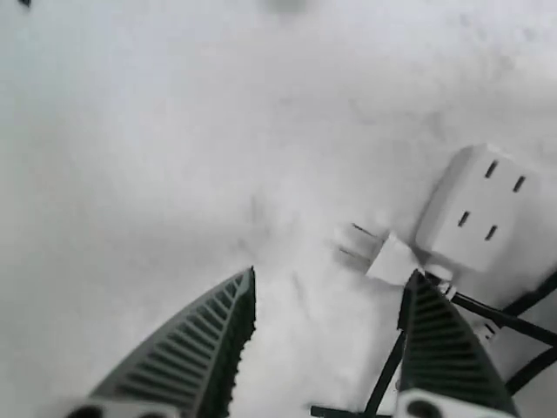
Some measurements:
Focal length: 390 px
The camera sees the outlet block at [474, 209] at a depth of 15.9 cm.
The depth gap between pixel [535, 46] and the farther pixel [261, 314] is 3.6 cm.
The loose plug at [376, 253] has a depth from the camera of 16.7 cm.
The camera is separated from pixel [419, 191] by 16.0 cm.
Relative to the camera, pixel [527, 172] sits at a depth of 15.4 cm.
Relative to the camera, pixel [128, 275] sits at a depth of 18.4 cm.
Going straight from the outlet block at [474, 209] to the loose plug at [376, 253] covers 4.2 cm.
